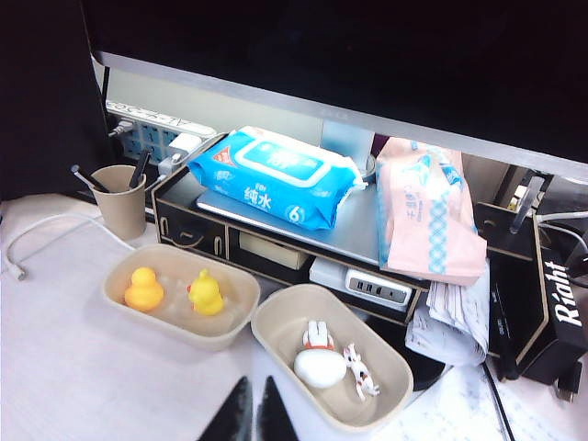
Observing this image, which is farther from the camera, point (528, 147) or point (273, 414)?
point (528, 147)

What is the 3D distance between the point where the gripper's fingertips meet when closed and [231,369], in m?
0.42

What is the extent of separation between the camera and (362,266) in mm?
485

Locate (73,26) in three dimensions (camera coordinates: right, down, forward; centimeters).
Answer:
(-26.8, -22.9, 49.7)

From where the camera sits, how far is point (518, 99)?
0.39m

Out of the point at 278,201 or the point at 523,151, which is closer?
the point at 523,151

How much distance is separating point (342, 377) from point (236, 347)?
132 mm

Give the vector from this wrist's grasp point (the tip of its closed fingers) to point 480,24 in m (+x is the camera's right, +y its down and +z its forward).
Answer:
(0.168, -0.208, 0.273)

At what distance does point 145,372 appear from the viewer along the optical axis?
0.47 meters

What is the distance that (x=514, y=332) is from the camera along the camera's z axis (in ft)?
1.62

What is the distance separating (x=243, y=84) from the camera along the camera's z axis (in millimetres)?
488

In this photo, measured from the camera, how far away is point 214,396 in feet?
1.50

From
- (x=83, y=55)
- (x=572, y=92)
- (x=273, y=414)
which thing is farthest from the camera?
(x=83, y=55)

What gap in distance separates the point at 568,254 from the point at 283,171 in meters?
0.45

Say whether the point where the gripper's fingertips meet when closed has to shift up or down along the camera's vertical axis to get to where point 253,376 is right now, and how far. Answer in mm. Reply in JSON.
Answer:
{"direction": "down", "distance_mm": 143}

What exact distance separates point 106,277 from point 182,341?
121mm

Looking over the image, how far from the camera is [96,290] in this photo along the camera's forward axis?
21.91 inches

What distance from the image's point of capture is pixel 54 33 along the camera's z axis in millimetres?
495

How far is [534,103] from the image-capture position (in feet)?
1.28

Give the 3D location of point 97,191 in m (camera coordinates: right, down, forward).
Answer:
(-0.276, -0.038, 0.575)

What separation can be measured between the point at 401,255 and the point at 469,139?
13.8cm

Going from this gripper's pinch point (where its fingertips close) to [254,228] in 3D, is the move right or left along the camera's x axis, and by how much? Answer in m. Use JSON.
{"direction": "left", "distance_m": 0.047}

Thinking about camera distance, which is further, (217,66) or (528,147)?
(217,66)

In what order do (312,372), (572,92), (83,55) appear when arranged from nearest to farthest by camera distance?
1. (572,92)
2. (312,372)
3. (83,55)

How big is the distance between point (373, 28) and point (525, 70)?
0.469 ft

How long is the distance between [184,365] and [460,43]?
1.454ft

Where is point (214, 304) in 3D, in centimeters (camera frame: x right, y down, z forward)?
(-10.7, 10.8, 53.0)
